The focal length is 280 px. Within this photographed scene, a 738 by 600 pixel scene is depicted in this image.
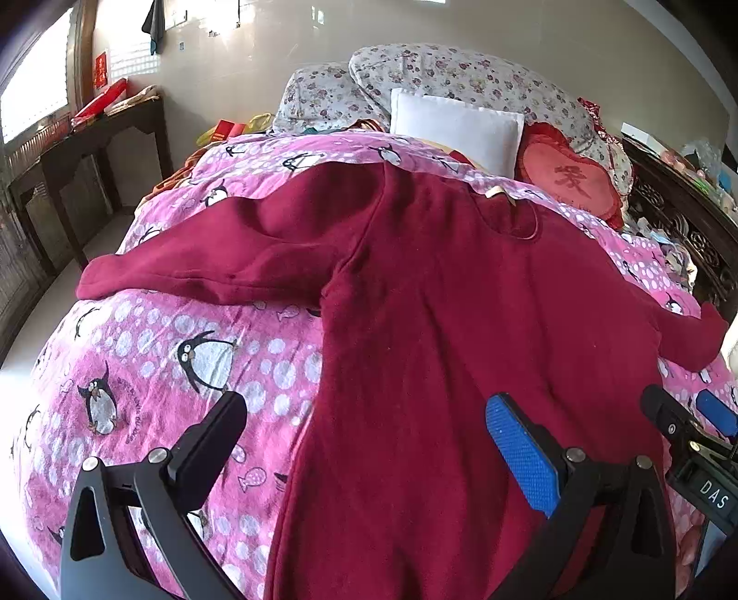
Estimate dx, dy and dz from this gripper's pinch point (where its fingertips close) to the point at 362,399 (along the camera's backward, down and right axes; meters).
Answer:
(-0.054, 0.024, -0.003)

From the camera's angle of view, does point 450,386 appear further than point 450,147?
No

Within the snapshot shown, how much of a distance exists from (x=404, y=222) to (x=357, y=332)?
12.3cm

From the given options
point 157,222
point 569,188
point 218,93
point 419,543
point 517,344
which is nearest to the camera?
point 419,543

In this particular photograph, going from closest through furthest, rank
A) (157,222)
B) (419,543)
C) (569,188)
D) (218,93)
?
1. (419,543)
2. (157,222)
3. (569,188)
4. (218,93)

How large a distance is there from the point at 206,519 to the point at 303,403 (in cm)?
11.3

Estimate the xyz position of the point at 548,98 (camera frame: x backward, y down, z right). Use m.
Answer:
(-0.596, -0.707, 0.601)

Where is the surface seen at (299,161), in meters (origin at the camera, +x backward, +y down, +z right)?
(-0.324, -0.192, -0.088)

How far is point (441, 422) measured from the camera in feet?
0.584

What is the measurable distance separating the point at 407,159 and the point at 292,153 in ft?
0.544

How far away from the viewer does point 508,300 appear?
0.777 ft

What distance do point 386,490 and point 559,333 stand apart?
198 mm

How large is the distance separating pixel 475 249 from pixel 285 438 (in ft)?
0.779

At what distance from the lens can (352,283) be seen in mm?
224

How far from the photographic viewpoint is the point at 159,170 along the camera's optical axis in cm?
125.6

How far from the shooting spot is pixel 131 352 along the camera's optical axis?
175 mm

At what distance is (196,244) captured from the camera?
0.255 meters

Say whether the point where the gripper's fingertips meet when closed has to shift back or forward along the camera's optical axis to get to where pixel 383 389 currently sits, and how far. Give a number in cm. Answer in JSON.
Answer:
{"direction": "forward", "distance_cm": 5.9}

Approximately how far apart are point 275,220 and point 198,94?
4.968 ft

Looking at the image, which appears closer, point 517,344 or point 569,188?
point 517,344

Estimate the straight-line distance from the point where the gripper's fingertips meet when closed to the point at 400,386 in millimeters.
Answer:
69

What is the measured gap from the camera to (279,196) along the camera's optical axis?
0.259 meters

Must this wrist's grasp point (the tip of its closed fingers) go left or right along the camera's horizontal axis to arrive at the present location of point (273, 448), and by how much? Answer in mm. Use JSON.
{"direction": "left", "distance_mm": 63}

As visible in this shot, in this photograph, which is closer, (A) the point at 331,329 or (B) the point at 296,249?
(A) the point at 331,329

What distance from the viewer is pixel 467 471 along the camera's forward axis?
0.511 ft

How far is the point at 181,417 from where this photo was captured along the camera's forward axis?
0.534 ft

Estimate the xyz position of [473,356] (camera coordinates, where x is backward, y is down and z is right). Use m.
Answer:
(-0.210, 0.036, 0.083)
